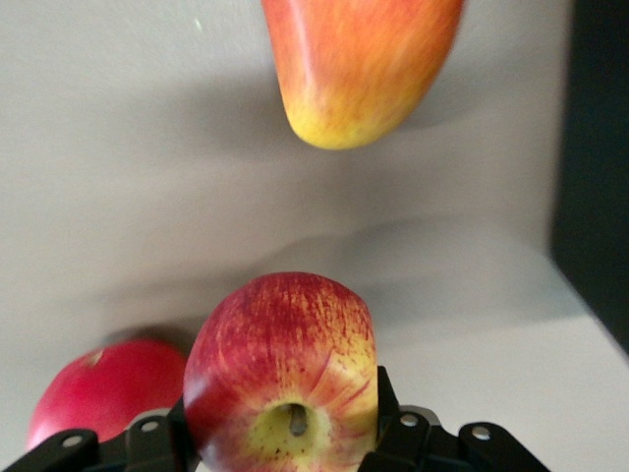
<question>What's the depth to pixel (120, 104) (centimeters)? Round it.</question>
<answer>approx. 16 cm</answer>
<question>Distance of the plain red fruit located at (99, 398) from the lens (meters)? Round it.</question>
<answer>approx. 0.17 m</answer>
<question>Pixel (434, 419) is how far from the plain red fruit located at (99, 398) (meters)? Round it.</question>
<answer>approx. 0.15 m</answer>
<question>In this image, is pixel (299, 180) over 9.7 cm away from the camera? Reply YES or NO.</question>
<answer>YES</answer>
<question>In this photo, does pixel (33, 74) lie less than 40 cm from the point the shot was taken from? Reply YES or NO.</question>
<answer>YES</answer>
